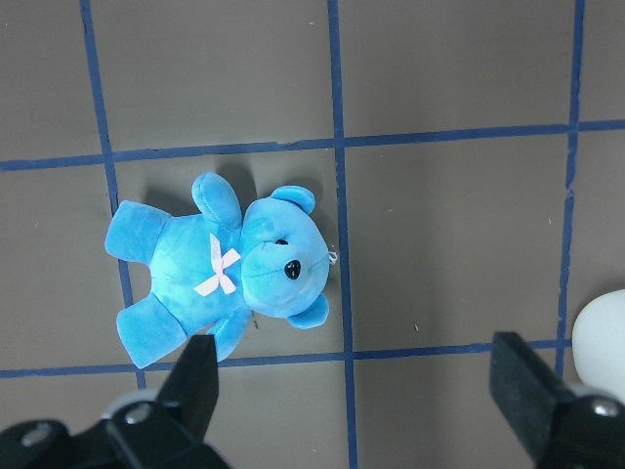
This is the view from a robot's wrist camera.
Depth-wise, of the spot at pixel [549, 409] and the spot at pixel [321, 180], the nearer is the spot at pixel [549, 409].
